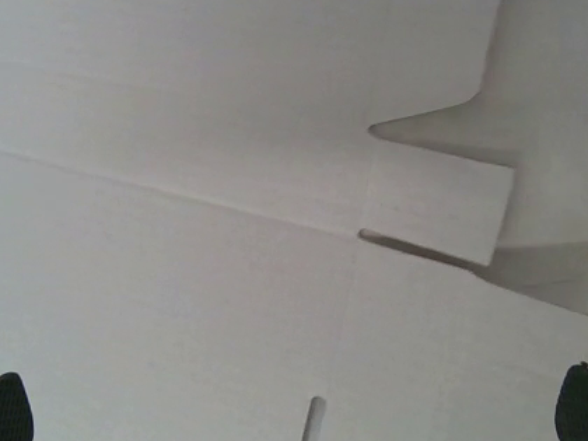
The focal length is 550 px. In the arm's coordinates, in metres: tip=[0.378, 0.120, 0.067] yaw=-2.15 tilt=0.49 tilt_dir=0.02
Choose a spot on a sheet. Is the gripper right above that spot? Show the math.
Sheet: at (165, 223)
Where the gripper would land: (353, 314)
Gap right in the picture ≈ -0.056 m
Gap up in the picture ≈ 0.023 m
Picture right, in the arm's axes = (cos(yaw), sin(yaw)) = (cos(-2.15), sin(-2.15)) = (-0.547, -0.837)
Picture up, in the arm's axes = (-sin(yaw), cos(yaw)) = (0.837, -0.547)
Move = gap right × picture right + gap up × picture up = -0.056 × (-0.547, -0.837) + 0.023 × (0.837, -0.547) = (0.050, 0.034) m
Target = tip + move = (0.378, 0.120) + (0.050, 0.034) = (0.428, 0.154) m
Distance to move = √(0.050² + 0.034²) = 0.060 m
Lined up (within 0.02 m)? 0.060 ≥ 0.02, so no
